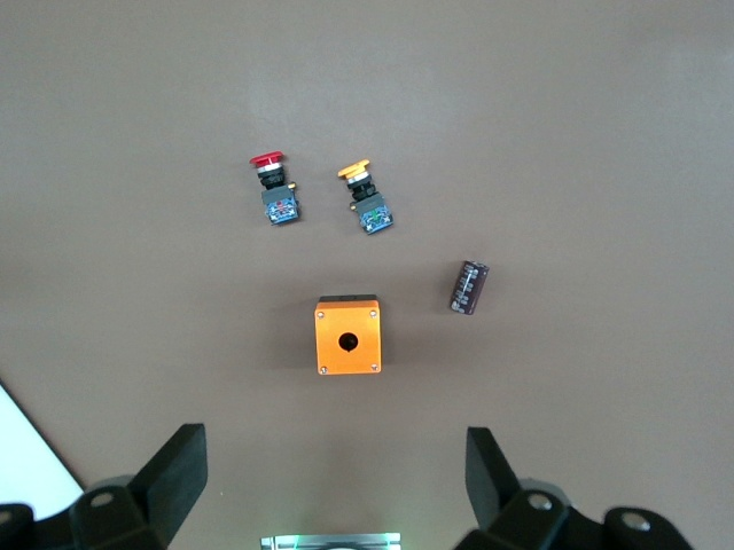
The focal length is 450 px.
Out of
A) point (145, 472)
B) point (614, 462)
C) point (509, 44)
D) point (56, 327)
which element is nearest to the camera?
point (145, 472)

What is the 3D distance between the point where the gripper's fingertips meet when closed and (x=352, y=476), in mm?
495

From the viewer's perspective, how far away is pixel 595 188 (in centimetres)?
53.4

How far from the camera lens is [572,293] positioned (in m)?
0.561

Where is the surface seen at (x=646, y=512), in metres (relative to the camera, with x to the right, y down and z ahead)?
(0.062, 0.053, 0.099)

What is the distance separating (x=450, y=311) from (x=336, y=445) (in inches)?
9.37

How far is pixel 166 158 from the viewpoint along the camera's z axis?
51.6 centimetres

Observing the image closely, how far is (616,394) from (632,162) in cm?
30.4

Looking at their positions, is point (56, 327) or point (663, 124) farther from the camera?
point (56, 327)

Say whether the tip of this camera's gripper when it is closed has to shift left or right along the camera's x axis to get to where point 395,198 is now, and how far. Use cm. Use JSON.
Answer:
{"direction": "right", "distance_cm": 4.1}

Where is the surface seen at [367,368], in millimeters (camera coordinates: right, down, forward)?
(-3, 105, 508)

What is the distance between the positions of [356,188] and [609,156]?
1.003 feet

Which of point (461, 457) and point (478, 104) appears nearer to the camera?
point (478, 104)

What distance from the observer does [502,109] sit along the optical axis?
1.680ft

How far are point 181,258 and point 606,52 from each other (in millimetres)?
553

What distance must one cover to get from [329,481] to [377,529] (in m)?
0.105

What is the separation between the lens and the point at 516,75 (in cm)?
50.4

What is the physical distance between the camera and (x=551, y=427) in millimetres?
601

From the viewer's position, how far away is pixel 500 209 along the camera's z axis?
1.760 feet

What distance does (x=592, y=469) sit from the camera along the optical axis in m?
0.616

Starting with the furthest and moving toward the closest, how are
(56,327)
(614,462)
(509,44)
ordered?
(614,462), (56,327), (509,44)

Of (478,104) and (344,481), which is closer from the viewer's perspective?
(478,104)

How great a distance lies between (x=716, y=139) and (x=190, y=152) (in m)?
0.623

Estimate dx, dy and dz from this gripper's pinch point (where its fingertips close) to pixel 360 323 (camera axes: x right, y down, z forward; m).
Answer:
(0.001, -0.007, 0.333)

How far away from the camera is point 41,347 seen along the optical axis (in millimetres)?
559

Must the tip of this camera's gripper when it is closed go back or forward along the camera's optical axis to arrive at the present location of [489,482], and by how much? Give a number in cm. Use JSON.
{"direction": "back", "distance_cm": 4.6}

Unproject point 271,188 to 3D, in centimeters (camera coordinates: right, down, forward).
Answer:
(-11.3, -10.1, 50.9)
